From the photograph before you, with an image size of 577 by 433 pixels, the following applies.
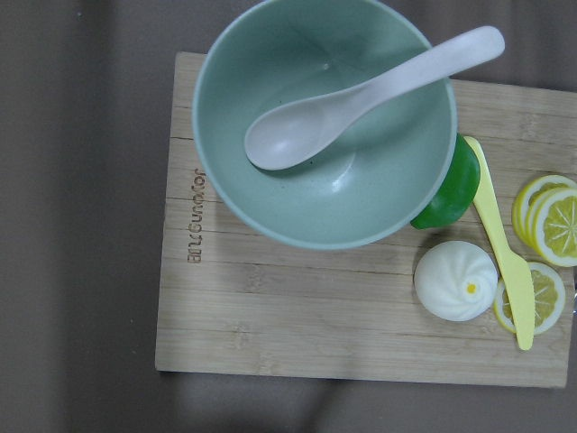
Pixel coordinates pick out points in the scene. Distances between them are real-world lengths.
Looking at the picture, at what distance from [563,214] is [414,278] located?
12.3cm

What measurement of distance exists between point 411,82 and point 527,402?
0.963 ft

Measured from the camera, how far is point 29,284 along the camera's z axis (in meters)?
0.320

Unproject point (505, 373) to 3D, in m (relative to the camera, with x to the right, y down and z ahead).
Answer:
(0.173, 0.127, 0.334)

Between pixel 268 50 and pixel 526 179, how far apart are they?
0.229 m

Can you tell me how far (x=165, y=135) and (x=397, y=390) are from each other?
0.901 ft

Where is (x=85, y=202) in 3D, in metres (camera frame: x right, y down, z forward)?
(-0.157, -0.010, 0.320)

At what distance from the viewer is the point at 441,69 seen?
210mm

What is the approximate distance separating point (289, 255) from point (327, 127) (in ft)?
0.362

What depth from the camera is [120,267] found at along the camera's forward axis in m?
0.323

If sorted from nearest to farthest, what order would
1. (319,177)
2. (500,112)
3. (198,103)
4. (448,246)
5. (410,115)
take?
(198,103) → (410,115) → (319,177) → (448,246) → (500,112)

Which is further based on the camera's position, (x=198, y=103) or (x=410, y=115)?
(x=410, y=115)

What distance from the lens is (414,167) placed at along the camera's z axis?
0.235 metres

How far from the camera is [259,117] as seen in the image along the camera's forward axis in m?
0.256

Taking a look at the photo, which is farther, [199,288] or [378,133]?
[199,288]

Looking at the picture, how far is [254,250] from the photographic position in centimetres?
31.4

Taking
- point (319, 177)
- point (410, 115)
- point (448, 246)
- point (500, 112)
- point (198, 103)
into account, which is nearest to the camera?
point (198, 103)

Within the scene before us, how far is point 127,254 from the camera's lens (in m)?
0.323

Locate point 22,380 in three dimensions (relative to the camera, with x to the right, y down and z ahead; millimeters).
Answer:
(-207, 128, 322)

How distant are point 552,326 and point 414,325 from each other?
116 millimetres

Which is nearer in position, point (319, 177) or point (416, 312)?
point (319, 177)

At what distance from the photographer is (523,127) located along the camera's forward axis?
1.076ft

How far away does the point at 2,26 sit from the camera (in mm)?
312
